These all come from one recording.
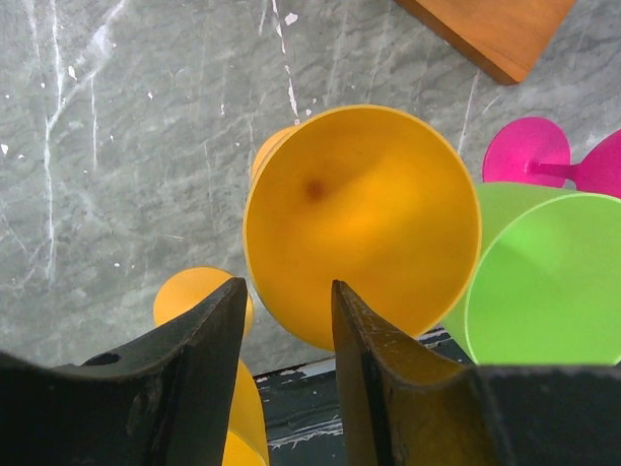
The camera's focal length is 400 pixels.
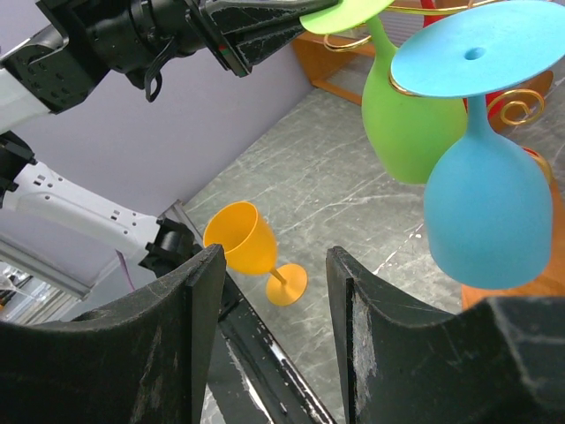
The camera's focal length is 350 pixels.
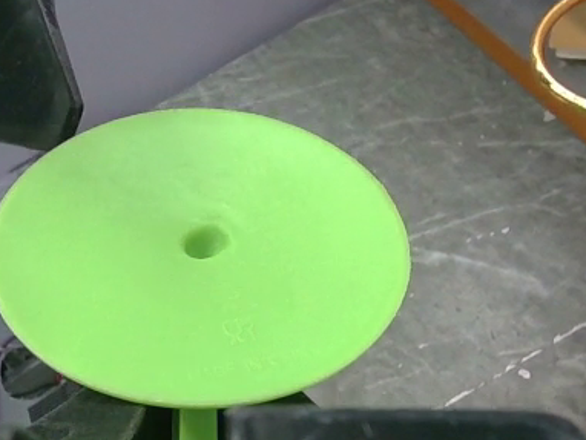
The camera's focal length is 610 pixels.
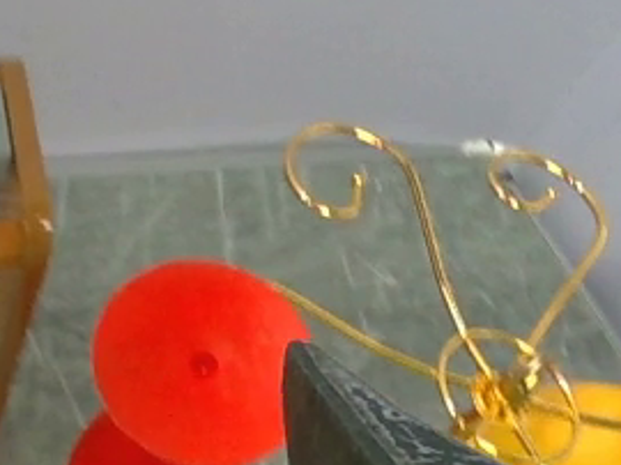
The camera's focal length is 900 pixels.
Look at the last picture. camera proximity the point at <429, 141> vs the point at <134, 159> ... The point at <134, 159>
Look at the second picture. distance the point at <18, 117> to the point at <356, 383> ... 16.3 inches
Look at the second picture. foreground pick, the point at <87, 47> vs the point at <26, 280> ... The point at <87, 47>
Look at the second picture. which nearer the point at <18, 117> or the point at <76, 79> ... The point at <76, 79>
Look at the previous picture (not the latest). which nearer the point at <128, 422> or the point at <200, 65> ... The point at <128, 422>
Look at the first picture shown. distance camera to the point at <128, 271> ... 11.3 inches
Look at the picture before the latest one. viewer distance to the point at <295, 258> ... 4.1 inches
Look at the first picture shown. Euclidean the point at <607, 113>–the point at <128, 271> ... 15.3 inches
